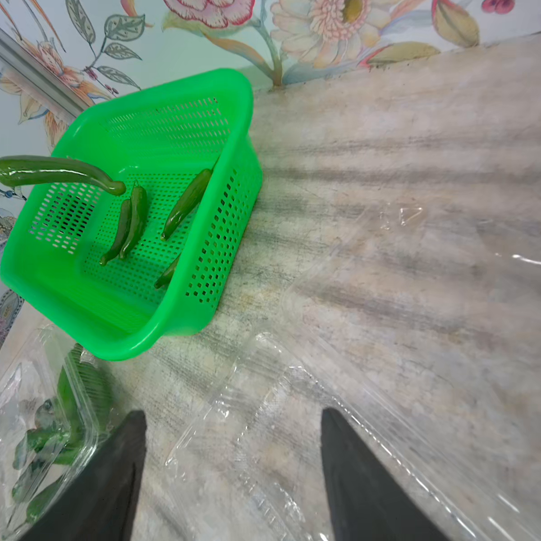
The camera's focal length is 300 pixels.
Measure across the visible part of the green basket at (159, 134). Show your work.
Physical size ≈ 26.3 cm
Opposite edges: (82, 344), (199, 75)
Size in pixels = sqrt((199 - 82)^2 + (344 - 75)^2) = 293 px
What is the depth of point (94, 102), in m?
0.593
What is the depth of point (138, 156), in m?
0.478
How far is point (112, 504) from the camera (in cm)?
7.2
